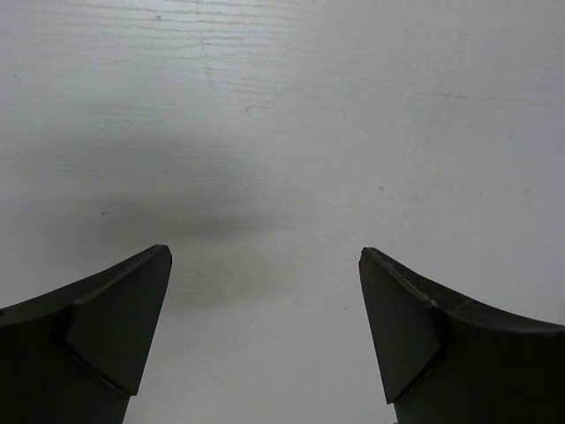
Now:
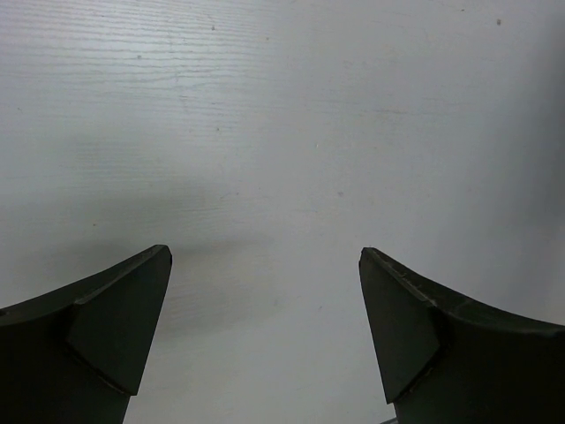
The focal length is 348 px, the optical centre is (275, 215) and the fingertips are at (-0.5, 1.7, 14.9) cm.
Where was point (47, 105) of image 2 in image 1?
[49, 74]
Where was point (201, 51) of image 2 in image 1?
[233, 13]
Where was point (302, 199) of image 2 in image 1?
[337, 193]
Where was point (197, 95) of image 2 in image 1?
[225, 68]
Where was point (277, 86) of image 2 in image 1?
[321, 59]
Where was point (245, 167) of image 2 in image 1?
[276, 154]
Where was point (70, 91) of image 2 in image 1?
[76, 57]
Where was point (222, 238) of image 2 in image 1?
[242, 231]
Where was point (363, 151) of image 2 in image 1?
[413, 141]
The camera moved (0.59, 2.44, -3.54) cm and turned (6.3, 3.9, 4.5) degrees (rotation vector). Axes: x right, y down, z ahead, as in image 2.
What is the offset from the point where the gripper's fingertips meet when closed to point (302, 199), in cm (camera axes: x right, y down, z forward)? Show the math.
Match in image 1: (337, 193)
Lens distortion: small
With the camera's turn undone = (337, 193) rotated by (-6.3, -3.9, -4.5) degrees = (312, 227)
Parallax in y = 227 − 199 = 28 px
Pixels from centre = 227 − 215 = 12 px
Depth = (focal length × move down − pixels from centre × move ahead) ÷ parallax = (348 × 2.44 − 12 × (-3.54)) ÷ 28 = (849.12 − (-42.48)) ÷ 28 = 891.6 ÷ 28 = 31.8 cm
Right of the camera = (x − centre x) × depth ÷ focal length = (302 − 275) × 31.8 ÷ 348 = 2.5 cm
Down from the camera = (y − centre y) × depth ÷ focal length = (199 − 215) × 31.8 ÷ 348 = -1.5 cm
From the fingertips = (right, down, depth) − fingertips = (2.5, -1.5, 31.8) − (-0.5, 1.7, 14.9) = (3.0, -3.2, 16.9) cm
Is that point where the fingertips would close? no
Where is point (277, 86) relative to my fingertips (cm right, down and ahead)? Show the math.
Match in image 1: (321, 59)
Lens distortion: small
With the camera's turn undone = (321, 59) rotated by (-6.3, -3.9, -4.5) degrees = (285, 102)
Parallax in y = 102 − 86 = 16 px
Pixels from centre = 102 − 215 = -113 px
Depth = (focal length × move down − pixels from centre × move ahead) ÷ parallax = (348 × 2.44 − (-113) × (-3.54)) ÷ 16 = (849.12 − 400.02) ÷ 16 = 449.1 ÷ 16 = 28.1 cm
Right of the camera = (x − centre x) × depth ÷ focal length = (277 − 275) × 28.1 ÷ 348 = 0.2 cm
Down from the camera = (y − centre y) × depth ÷ focal length = (86 − 215) × 28.1 ÷ 348 = -10.4 cm
From the fingertips = (right, down, depth) − fingertips = (0.2, -10.4, 28.1) − (-0.5, 1.7, 14.9) = (0.7, -12.1, 13.2) cm
Is that point where the fingertips would close? no
